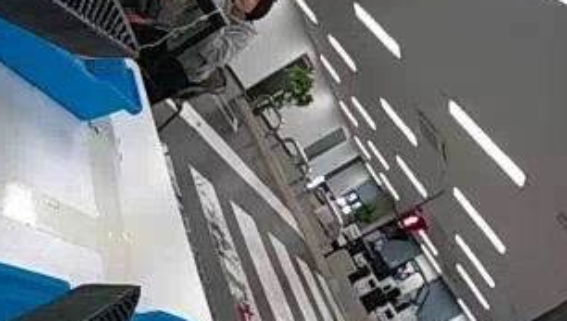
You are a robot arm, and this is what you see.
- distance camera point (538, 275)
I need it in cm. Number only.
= 525
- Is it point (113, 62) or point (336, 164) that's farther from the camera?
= point (336, 164)
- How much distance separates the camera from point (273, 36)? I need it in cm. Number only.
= 831
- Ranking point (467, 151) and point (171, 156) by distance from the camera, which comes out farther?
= point (467, 151)
